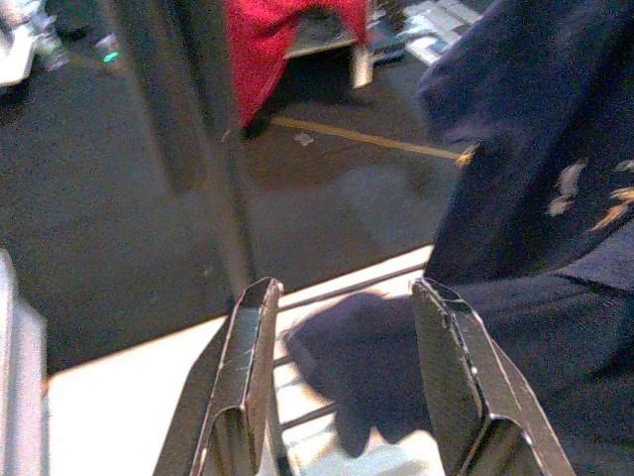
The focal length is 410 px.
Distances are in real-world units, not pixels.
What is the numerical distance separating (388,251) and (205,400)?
956 mm

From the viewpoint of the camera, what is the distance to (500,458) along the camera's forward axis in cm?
6.9

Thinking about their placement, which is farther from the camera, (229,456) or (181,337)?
(181,337)

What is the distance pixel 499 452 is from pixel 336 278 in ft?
2.96

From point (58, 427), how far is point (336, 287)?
633mm

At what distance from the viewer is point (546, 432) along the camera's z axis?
0.07 m

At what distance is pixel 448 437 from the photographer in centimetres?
8.0

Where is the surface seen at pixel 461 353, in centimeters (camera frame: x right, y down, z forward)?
(2.7, 2.2, 7.8)

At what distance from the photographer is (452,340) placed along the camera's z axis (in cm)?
8.3

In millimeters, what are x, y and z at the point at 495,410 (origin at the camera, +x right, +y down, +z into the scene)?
(29, 29, 67)

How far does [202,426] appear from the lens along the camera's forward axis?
65mm

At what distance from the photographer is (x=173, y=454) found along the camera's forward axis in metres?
0.06

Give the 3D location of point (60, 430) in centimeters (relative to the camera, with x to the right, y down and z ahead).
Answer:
(-51.4, 38.4, 80.0)

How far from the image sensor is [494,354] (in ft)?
0.25

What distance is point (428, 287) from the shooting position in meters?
0.10

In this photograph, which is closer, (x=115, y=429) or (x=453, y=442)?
(x=453, y=442)

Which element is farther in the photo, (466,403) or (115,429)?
(115,429)

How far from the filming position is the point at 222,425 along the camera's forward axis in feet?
0.22

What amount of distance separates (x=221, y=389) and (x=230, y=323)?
0.057ft

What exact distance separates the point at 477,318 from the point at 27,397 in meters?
0.82

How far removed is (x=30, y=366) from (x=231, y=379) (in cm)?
82.6
